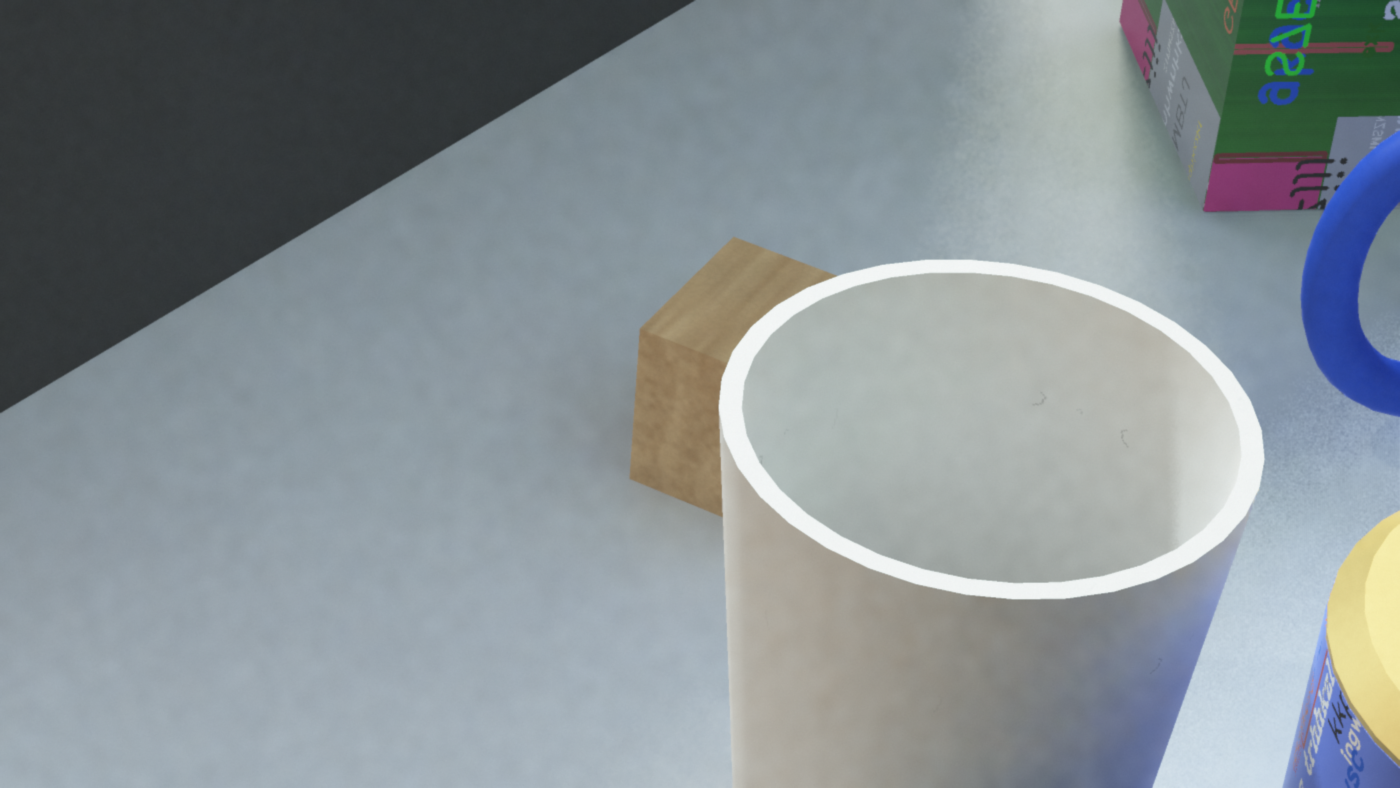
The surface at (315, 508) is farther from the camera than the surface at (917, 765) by 6.0 inches.
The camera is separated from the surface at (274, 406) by 24.1 inches.
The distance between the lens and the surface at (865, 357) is 18.6 inches.
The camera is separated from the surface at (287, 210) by 25.6 inches.
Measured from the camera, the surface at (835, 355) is 18.5 inches away.
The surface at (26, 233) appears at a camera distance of 23.2 inches.
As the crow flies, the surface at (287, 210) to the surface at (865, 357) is 8.2 inches.
